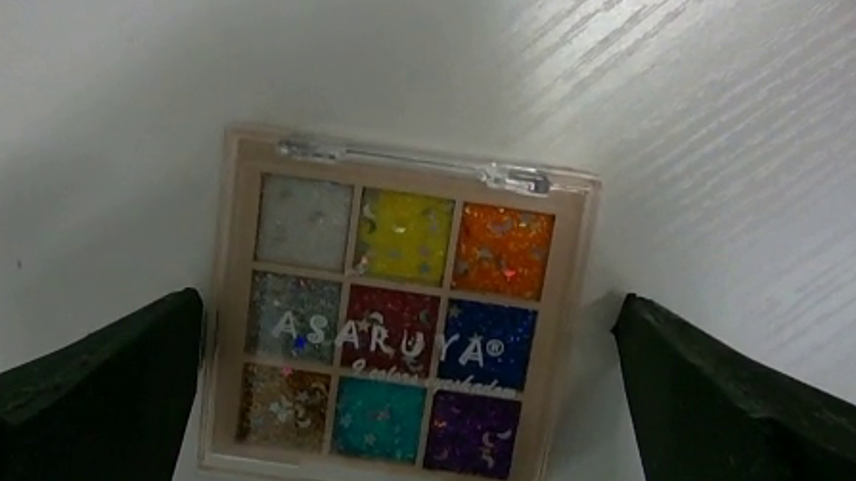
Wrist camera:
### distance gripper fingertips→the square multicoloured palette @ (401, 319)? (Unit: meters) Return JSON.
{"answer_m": 0.003}

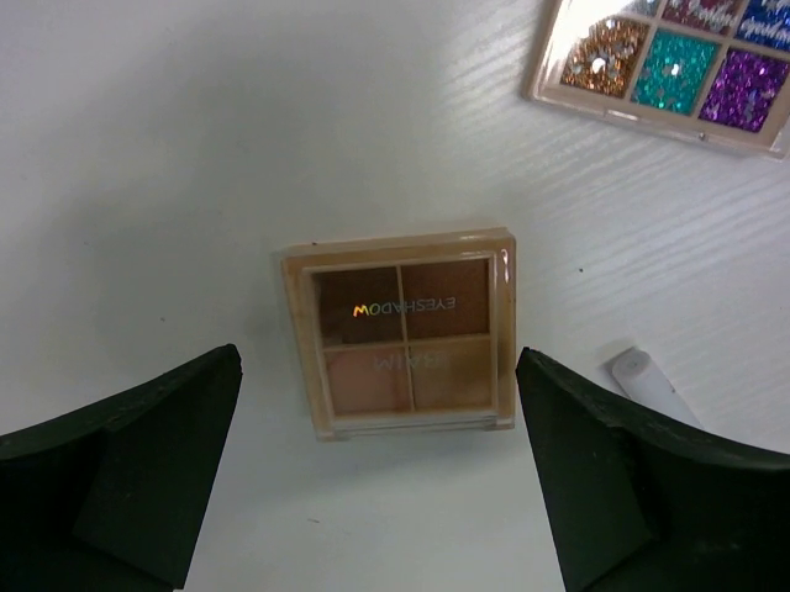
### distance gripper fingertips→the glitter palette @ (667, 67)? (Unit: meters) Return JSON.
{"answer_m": 0.111}

